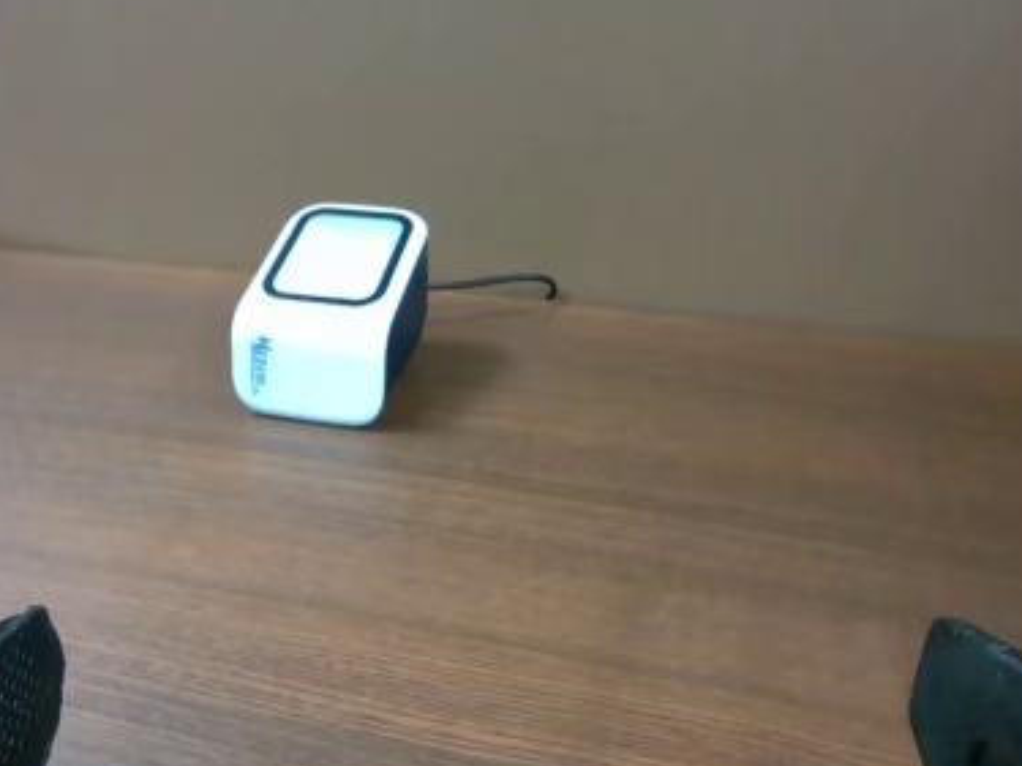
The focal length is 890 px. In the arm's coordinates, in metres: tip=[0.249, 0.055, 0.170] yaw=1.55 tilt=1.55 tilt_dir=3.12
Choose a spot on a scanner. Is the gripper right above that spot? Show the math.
Scanner: pixel (331, 320)
Spot straight below the gripper: below the image
Error right in the image ≈ -0.084 m
Error up in the image ≈ 0.355 m
Image right, in the arm's axes = (cos(yaw), sin(yaw)) = (cos(1.55), sin(1.55)) = (0.021, 1.000)
Image up, in the arm's axes = (-sin(yaw), cos(yaw)) = (-1.000, 0.021)
Move = error right * image right + error up * image up = -0.084 * (0.021, 1.000) + 0.355 * (-1.000, 0.021) = (-0.357, -0.077) m
Goal = tip + move = (0.249, 0.055) + (-0.357, -0.077) = (-0.108, -0.022) m
Distance to move = sqrt((-0.357)^2 + (-0.077)^2) = 0.365 m
Lined up (within 0.02 m)? 0.365 >= 0.02, so no
